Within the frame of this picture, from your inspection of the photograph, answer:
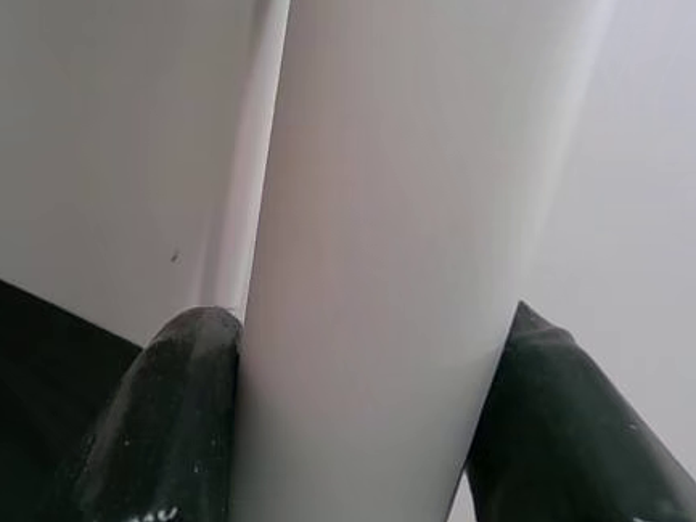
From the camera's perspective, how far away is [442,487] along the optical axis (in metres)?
0.080

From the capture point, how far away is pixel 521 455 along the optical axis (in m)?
0.071

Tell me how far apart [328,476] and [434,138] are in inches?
1.57

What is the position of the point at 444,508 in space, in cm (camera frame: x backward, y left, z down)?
(-8.3, -1.2, 3.1)

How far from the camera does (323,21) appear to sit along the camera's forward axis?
68 millimetres

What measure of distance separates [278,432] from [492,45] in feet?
0.156

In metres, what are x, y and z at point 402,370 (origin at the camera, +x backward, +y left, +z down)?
(-0.071, -0.006, 0.012)

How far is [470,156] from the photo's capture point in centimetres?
6.6

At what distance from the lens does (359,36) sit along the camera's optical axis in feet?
0.217

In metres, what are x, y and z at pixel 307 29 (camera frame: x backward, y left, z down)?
(-0.070, 0.004, -0.025)

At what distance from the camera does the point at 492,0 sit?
0.063 metres

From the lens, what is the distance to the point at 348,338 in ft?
0.233

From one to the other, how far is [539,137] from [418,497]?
0.043 m

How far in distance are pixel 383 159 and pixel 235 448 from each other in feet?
0.131

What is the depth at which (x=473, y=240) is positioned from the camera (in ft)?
0.225

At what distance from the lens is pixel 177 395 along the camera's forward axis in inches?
2.69

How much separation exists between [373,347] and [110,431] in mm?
28
